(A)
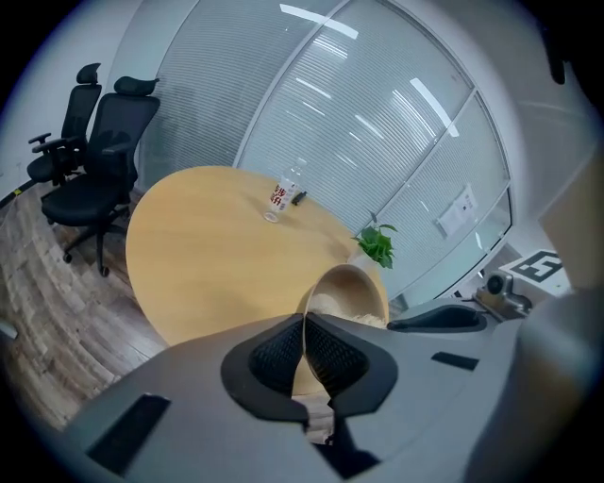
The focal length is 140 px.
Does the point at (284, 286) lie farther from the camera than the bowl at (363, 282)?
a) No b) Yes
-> b)
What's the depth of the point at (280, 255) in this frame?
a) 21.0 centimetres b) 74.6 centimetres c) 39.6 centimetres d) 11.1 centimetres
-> c)
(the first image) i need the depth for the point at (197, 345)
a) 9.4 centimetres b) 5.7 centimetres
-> b)
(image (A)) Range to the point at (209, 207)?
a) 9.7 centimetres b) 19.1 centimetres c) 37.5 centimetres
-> c)
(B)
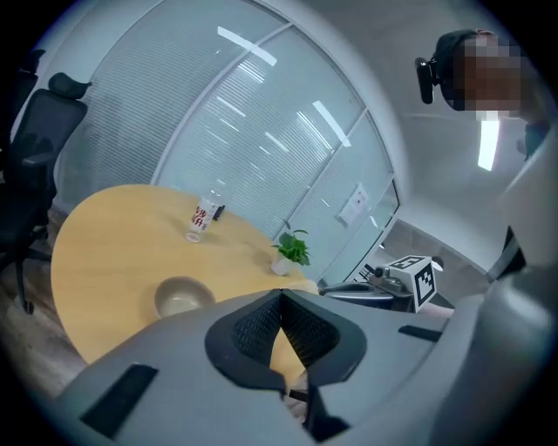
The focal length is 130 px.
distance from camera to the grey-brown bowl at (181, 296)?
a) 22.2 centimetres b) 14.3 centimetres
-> a)
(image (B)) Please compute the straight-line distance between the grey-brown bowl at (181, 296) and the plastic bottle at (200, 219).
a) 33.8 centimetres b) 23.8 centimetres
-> b)
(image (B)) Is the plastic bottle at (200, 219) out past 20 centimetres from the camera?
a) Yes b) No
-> a)
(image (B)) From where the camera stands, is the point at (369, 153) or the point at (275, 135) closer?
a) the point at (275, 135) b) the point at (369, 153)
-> a)
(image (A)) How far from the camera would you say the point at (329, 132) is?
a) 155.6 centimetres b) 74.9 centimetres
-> b)
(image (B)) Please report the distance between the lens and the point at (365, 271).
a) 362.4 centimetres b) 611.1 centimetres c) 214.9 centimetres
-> c)
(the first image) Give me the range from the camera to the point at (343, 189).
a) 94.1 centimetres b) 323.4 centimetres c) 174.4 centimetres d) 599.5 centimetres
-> a)
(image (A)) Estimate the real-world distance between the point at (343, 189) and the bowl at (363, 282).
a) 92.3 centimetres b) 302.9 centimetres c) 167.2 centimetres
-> a)
